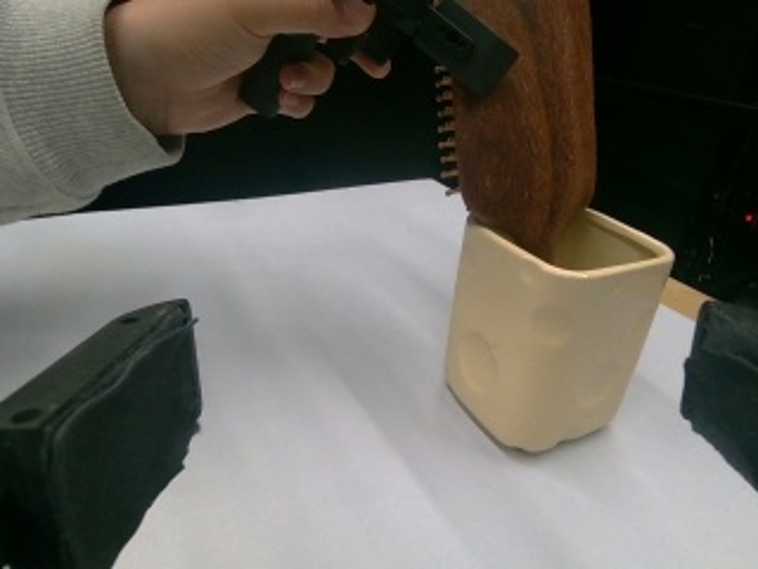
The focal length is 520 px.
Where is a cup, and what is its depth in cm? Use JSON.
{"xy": [550, 318], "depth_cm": 22.5}
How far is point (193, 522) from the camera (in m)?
0.22
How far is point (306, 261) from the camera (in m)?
0.45
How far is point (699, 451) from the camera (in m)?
0.28
